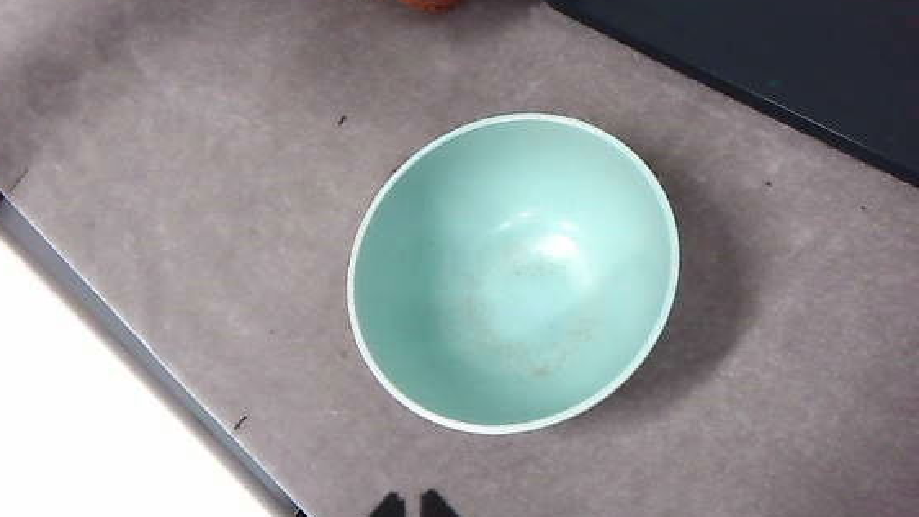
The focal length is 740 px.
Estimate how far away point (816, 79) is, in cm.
29.0
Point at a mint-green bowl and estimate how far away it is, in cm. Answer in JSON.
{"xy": [514, 267], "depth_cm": 31.6}
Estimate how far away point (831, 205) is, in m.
0.28
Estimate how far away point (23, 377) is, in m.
0.40
